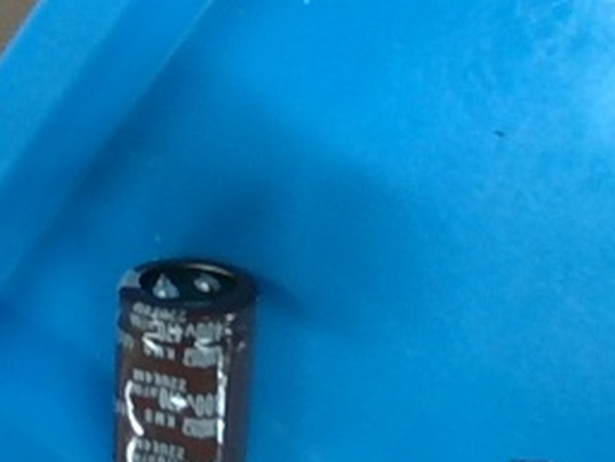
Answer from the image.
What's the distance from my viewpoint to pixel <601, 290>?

0.209 m.

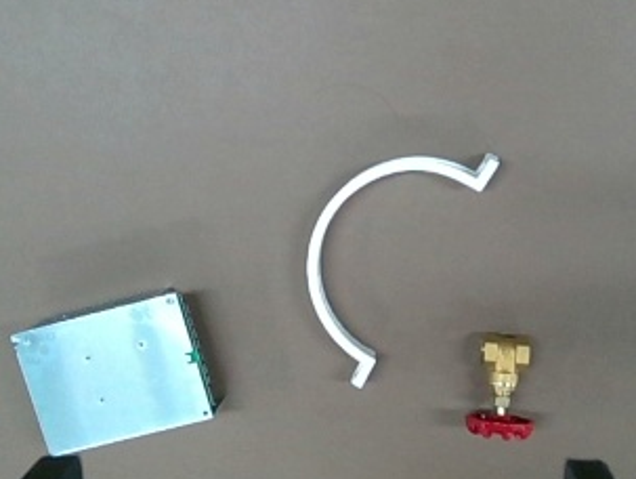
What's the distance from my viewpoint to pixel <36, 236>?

0.645 m.

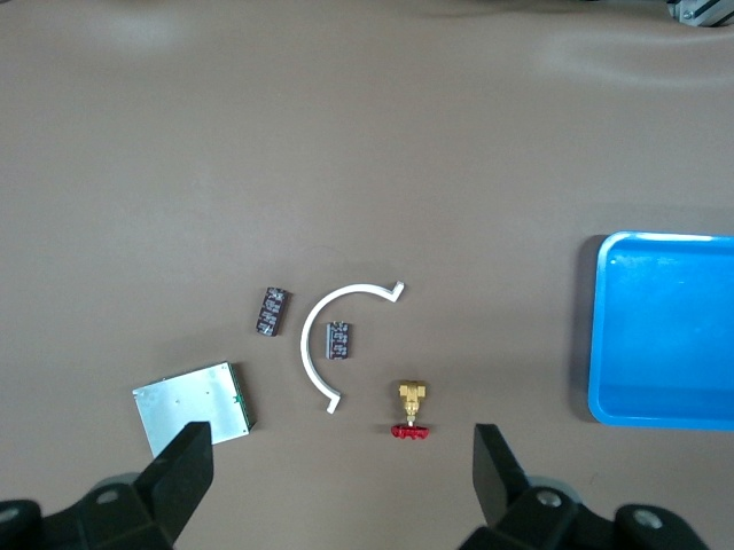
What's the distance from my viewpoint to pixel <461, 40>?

0.607 m.

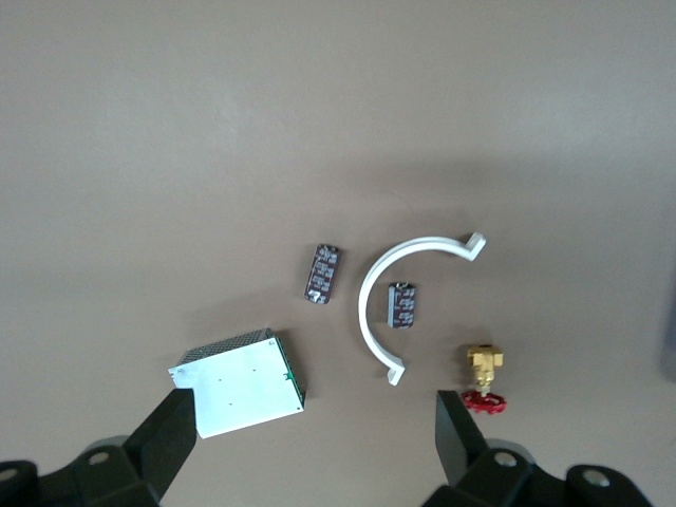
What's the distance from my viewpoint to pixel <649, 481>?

0.547 m.

